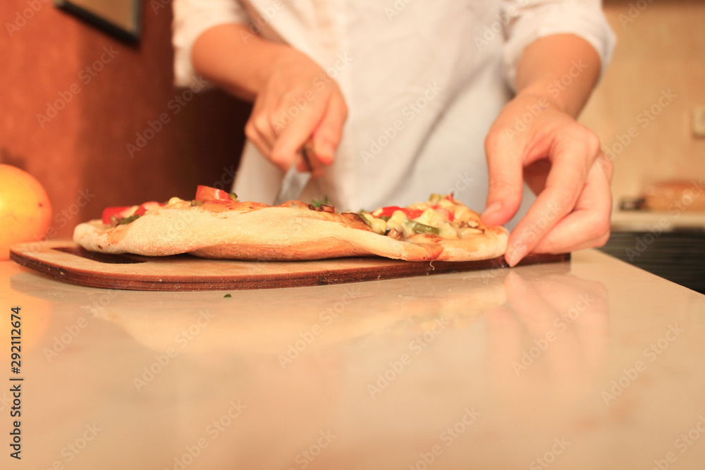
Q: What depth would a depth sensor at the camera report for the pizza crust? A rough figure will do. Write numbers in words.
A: forty-eight centimetres
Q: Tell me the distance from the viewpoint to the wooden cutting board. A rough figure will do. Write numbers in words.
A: forty-seven centimetres
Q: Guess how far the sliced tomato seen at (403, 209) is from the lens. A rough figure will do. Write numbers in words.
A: fifty-eight centimetres
